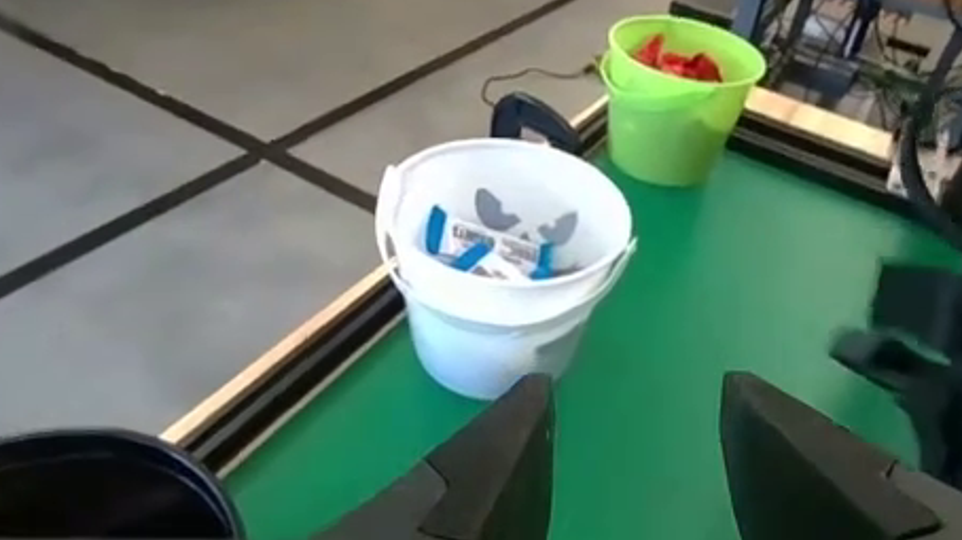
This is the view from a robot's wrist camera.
left or right to line up w/ the white bucket at 505,185? Answer: left
Would the hand remain short of the white bucket at 505,185 following a 0.18 metres forward move along its axis? Answer: yes
